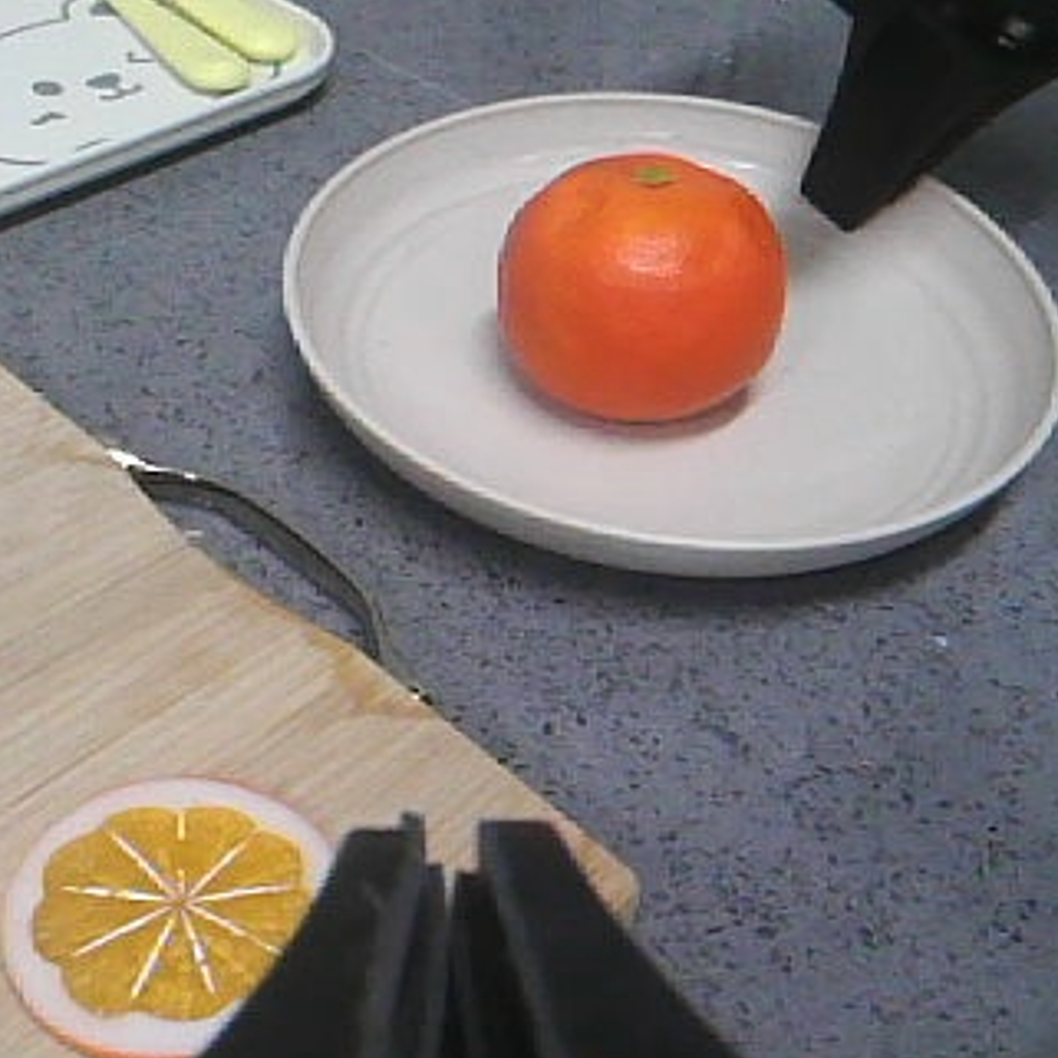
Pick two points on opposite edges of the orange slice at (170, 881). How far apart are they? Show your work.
True size: about 5.5 cm
Opposite edges: (65, 1040), (235, 785)
Size in pixels = sqrt((235 - 65)^2 + (1040 - 785)^2) = 306 px
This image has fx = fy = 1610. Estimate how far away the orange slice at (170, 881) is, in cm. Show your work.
Distance = focal length * true size / size in pixels = 1610 * 5.5 / 306 = 28.9 cm
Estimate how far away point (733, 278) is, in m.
0.389
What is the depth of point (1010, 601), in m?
0.380
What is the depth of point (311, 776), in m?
0.307
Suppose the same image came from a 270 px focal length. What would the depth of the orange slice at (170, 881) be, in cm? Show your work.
Distance = focal length * true size / size in pixels = 270 * 5.5 / 306 = 4.9 cm
